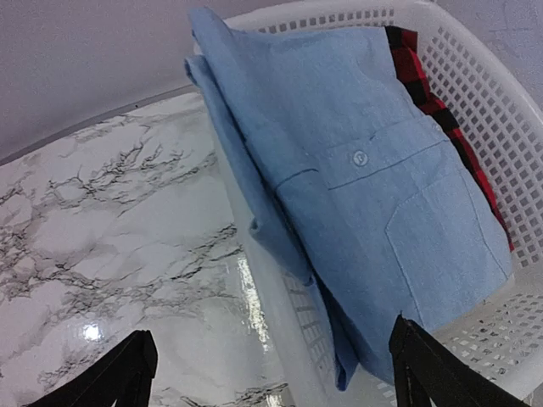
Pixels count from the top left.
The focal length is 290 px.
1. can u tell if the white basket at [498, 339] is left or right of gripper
Right, that's it.
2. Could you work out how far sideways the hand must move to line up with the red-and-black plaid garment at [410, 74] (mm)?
Approximately 156 millimetres right.
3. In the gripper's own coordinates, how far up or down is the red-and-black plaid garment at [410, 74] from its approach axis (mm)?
The gripper should go 93 millimetres up.
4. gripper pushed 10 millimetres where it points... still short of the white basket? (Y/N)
Y.
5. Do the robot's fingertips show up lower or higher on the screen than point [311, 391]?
In the photo, the robot's fingertips appear higher than point [311, 391].
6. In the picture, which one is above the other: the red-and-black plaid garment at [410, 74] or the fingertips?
In the picture, the red-and-black plaid garment at [410, 74] is above the fingertips.
